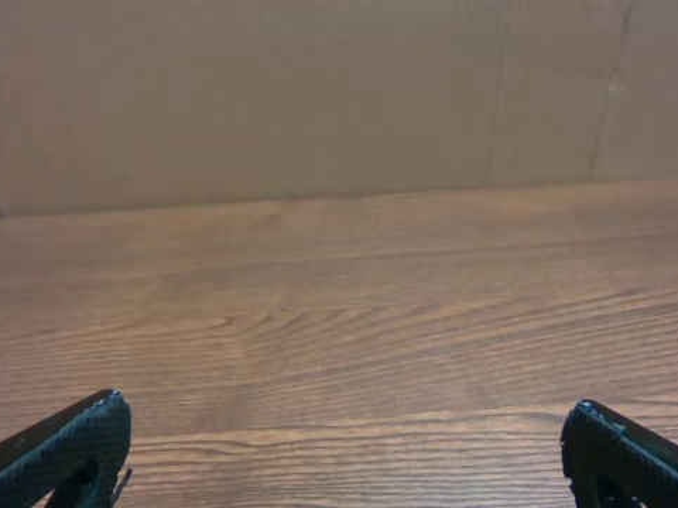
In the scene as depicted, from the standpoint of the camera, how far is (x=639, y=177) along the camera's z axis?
62.1cm

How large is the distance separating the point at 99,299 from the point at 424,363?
30.9 cm

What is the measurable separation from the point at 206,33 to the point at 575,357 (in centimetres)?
50.0

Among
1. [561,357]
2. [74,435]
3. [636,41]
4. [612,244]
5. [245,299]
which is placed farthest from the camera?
[636,41]

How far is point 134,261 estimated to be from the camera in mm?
500

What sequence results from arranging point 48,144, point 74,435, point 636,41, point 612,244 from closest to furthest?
point 74,435
point 612,244
point 636,41
point 48,144

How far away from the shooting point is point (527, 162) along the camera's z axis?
0.608 m

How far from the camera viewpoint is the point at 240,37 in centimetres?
52.5

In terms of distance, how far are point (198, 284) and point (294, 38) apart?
299 mm

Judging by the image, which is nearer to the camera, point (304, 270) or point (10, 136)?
point (304, 270)

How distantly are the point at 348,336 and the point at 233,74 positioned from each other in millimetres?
356

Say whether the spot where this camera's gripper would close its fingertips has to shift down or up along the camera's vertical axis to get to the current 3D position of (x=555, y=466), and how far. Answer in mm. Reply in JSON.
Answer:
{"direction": "down", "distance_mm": 90}

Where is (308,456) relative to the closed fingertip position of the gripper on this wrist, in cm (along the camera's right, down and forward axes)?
(-2.0, 8.9, 18.2)

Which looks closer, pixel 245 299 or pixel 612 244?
pixel 245 299

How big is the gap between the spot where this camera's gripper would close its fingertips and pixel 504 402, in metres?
0.245

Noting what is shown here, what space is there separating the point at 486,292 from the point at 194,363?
0.844ft

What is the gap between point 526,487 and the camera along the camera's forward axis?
252 mm

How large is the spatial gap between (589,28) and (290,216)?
418mm

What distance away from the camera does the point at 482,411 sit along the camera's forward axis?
29.9cm

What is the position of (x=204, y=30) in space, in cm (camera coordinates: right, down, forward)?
(-15.3, -25.4, 52.2)

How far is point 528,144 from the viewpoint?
594 mm

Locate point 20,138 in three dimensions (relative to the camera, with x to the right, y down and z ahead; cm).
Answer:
(-40.3, -14.6, 58.5)

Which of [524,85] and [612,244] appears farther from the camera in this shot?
[524,85]

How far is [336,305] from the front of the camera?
1.342 feet

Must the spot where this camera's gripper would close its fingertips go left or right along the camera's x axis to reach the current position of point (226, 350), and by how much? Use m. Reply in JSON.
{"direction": "left", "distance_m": 0.090}

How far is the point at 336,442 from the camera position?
11.23 inches

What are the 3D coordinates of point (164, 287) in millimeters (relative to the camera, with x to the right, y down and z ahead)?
(-170, 32, 451)
